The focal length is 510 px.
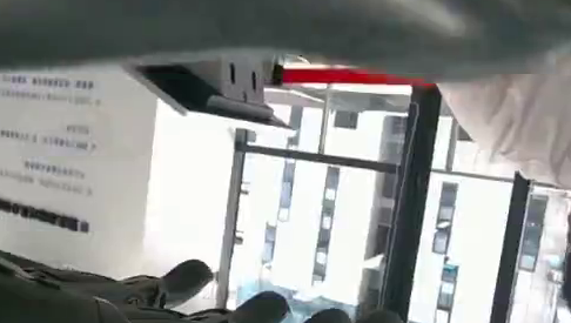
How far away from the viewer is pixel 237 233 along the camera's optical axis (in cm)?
361.4

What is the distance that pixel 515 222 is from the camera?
8.995 ft

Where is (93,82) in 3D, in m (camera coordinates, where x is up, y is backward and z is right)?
(0.455, -2.923, -1.114)

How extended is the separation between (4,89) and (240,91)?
2533 mm

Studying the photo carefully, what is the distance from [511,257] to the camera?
2734mm

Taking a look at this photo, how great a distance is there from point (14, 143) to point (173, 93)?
2.459 metres

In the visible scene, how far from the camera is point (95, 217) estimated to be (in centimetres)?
286.0

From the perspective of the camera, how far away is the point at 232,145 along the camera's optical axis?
135.31 inches

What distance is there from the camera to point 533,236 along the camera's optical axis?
9.075 feet

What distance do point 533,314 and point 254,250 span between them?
1.787 m

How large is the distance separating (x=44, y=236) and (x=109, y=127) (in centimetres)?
79.6

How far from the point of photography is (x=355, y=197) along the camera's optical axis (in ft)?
11.070

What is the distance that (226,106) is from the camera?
116.2 centimetres

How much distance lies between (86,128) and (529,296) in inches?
104.15

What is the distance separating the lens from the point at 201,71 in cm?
118.8

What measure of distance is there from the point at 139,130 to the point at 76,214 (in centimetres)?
63.5

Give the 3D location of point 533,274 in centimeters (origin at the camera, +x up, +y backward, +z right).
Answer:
(-61.1, -275.4, 133.8)

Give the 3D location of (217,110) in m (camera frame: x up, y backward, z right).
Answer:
(0.111, -1.128, -0.150)
